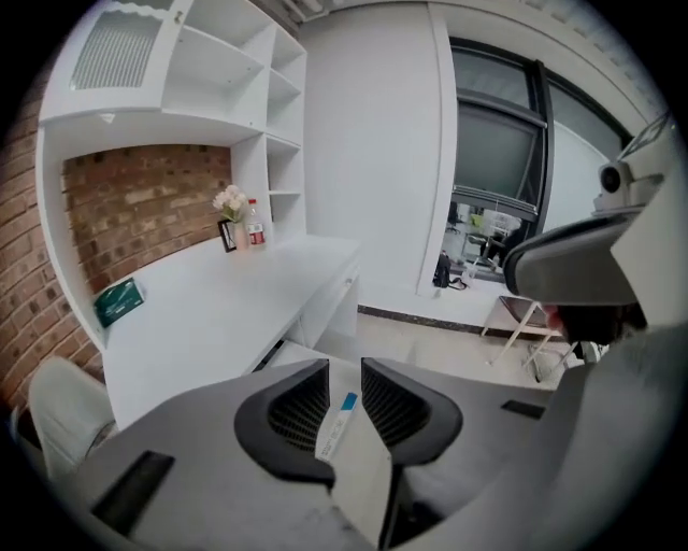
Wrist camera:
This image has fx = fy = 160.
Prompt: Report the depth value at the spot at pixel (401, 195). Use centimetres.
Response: 96.5cm.

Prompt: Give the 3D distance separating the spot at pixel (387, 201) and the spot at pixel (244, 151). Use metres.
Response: 0.869m.

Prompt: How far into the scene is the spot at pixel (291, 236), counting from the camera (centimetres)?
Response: 94.9cm.

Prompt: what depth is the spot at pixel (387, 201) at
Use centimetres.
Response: 100.9cm.

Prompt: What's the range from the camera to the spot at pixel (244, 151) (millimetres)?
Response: 546mm.

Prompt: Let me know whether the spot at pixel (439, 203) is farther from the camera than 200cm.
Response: No.

